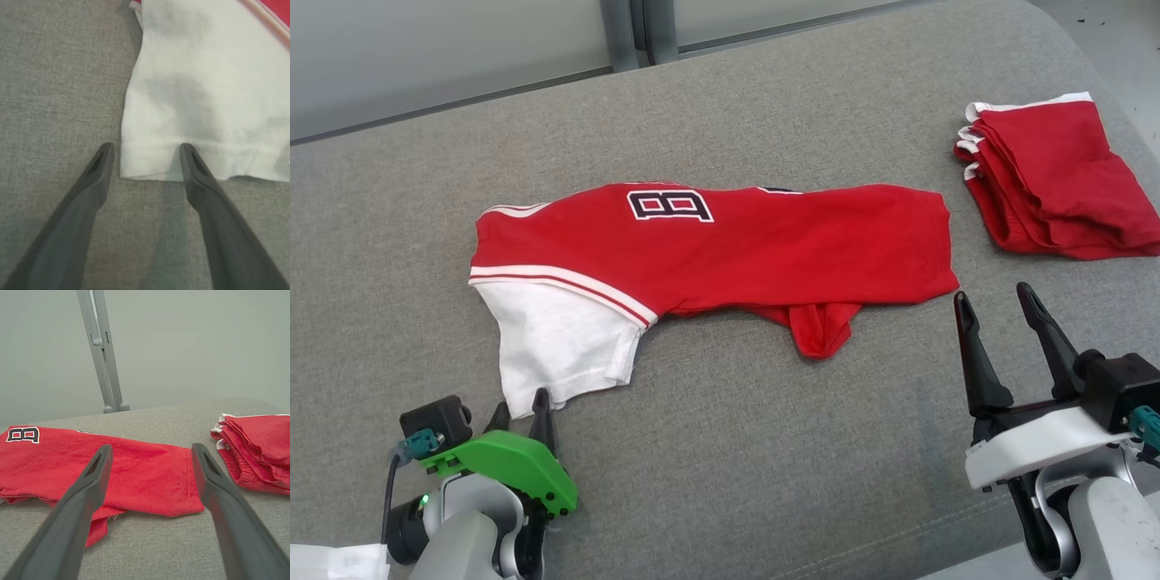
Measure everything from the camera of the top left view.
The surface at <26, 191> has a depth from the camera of 8.1 cm.
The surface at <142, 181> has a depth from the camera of 10.0 cm.
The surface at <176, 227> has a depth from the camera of 9.9 cm.
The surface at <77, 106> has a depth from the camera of 9.8 cm.
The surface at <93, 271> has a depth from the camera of 8.2 cm.
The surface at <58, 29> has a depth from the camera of 10.7 cm.
